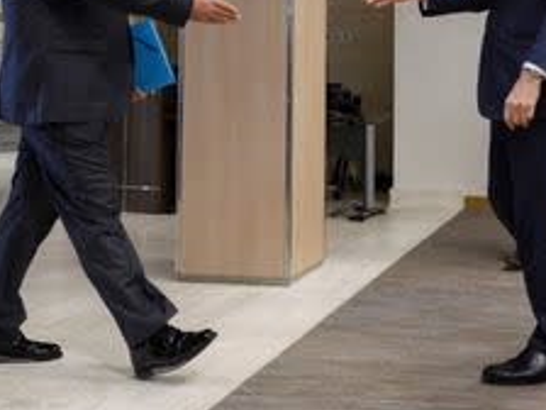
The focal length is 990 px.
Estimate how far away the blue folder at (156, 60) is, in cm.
301.8
